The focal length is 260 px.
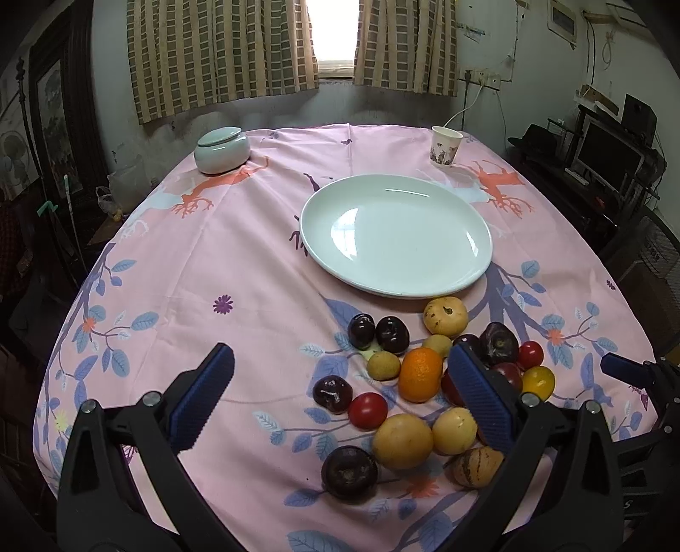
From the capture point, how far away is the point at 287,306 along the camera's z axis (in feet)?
0.896

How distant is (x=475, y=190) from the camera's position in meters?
0.444

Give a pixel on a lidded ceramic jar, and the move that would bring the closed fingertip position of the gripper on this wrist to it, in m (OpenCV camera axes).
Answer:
[221, 151], offset (-0.258, -0.295, 0.359)

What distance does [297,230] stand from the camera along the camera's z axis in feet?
1.155

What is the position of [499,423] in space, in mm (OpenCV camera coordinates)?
(51, 49, 61)

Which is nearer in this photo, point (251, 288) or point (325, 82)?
point (251, 288)

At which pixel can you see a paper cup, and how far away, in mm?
(446, 141), 472 mm

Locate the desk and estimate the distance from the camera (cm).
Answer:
[179, 272], 30.6 cm

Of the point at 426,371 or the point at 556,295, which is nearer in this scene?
the point at 426,371

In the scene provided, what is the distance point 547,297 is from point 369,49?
1080 mm

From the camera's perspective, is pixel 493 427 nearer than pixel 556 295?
Yes

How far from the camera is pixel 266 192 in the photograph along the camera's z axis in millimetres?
430

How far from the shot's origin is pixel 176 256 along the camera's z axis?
32.7 centimetres

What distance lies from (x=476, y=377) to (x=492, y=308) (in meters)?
0.224

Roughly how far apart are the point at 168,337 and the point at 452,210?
42.3cm

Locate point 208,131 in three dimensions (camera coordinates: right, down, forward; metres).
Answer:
(-0.657, -0.690, 1.053)

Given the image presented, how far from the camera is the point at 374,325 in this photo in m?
0.236

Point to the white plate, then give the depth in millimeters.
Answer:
(398,238), 343 millimeters

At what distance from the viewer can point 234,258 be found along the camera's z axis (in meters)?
0.325

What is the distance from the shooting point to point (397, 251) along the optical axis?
1.071ft

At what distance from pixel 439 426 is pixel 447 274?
0.604 feet
